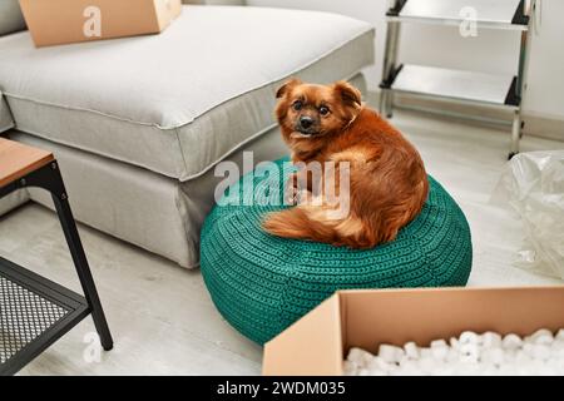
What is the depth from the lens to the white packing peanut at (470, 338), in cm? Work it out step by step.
Edges: (458, 339), (478, 338)
Actual span across the view ≈ 3.9 cm
Span in the image = √((478 − 458)² + (339 − 338)²) = 20 px
Focal length ≈ 520 px
Distance = focal length × actual span ÷ span in the image = 520 × 3.9 ÷ 20 = 101.4 cm
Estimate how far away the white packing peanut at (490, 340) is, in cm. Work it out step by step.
Edges: (481, 339), (501, 339)
Actual span across the view ≈ 3.8 cm
Span in the image = 501 − 481 = 20 px
Distance = focal length × actual span ÷ span in the image = 520 × 3.8 ÷ 20 = 98.8 cm
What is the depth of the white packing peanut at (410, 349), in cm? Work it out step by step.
Edges: (410, 341), (410, 358)
Actual span across the view ≈ 3.3 cm
Span in the image = 358 − 341 = 17 px
Distance = focal length × actual span ÷ span in the image = 520 × 3.3 ÷ 17 = 100.9 cm
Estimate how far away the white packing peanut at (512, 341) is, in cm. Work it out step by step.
Edges: (501, 342), (522, 342)
Actual span across the view ≈ 4.1 cm
Span in the image = 522 − 501 = 21 px
Distance = focal length × actual span ÷ span in the image = 520 × 4.1 ÷ 21 = 101.5 cm
